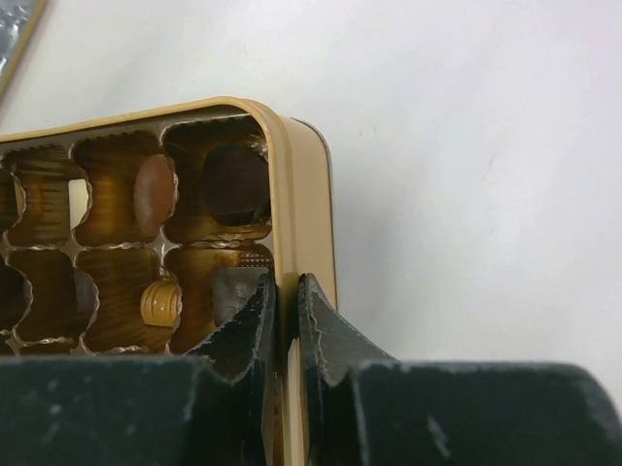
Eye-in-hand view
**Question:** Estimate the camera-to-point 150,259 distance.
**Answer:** 21.4 cm

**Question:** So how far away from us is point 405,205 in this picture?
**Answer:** 30.3 cm

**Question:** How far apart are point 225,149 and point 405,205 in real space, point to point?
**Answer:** 16.6 cm

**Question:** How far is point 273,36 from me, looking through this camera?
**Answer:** 31.4 cm

